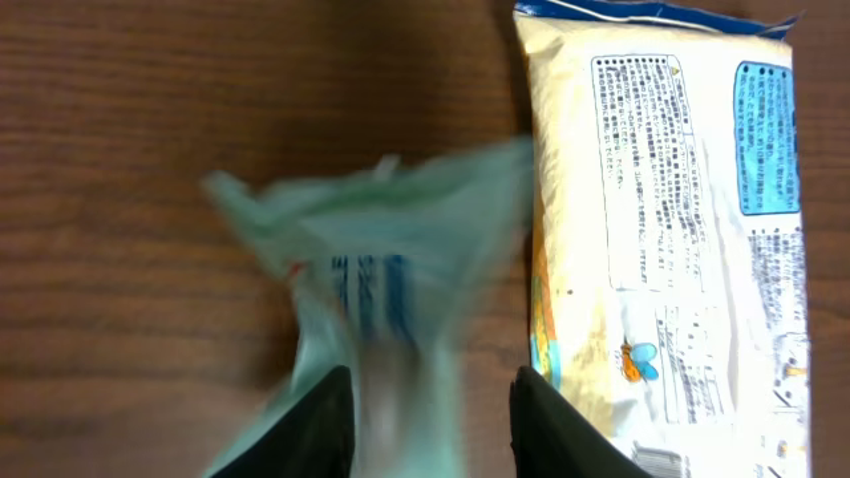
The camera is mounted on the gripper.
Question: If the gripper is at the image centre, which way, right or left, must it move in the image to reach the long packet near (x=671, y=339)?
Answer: right

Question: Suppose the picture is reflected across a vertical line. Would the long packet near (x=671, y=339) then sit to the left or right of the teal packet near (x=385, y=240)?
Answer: left

